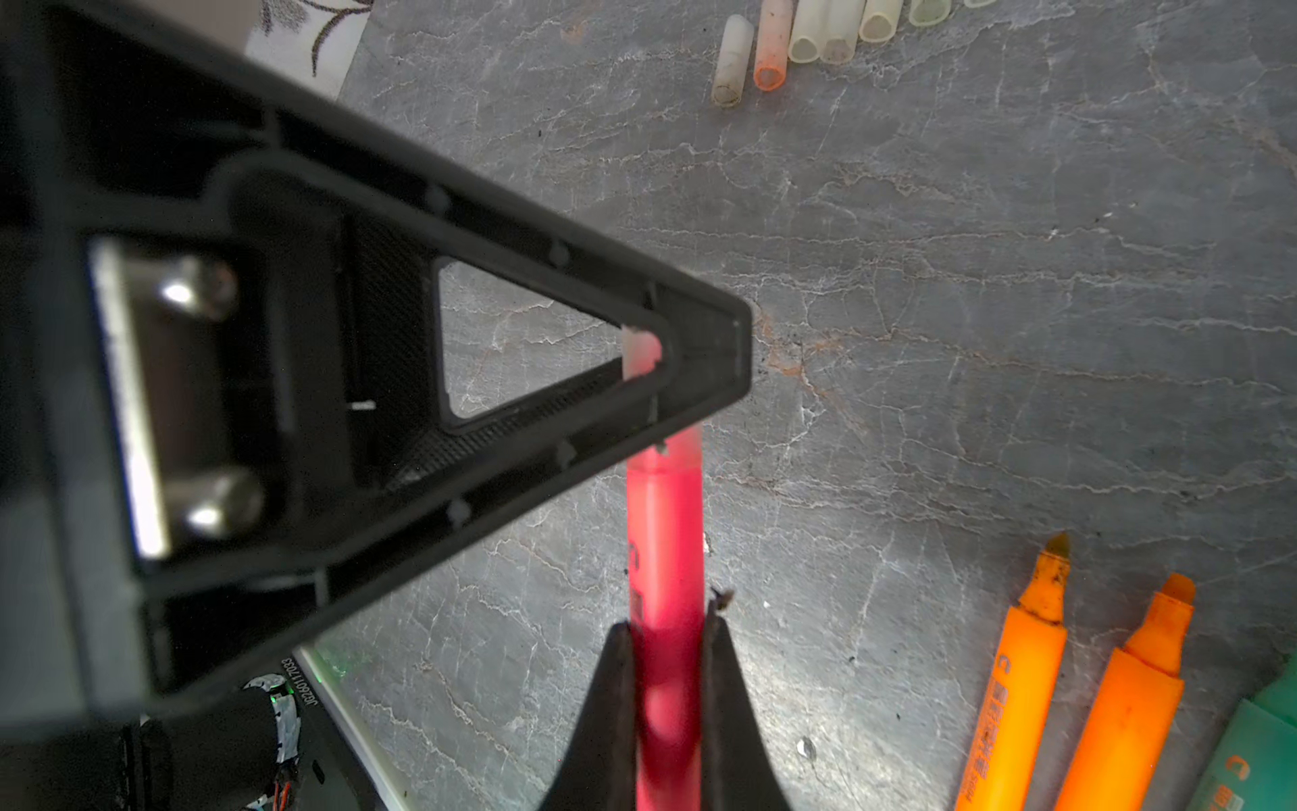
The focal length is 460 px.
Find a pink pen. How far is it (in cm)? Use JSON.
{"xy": [664, 477], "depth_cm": 8.5}
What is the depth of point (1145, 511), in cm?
14.6
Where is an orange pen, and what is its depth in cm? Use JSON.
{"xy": [1132, 714], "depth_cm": 13.2}
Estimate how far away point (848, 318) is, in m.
0.20
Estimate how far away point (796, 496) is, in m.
0.19
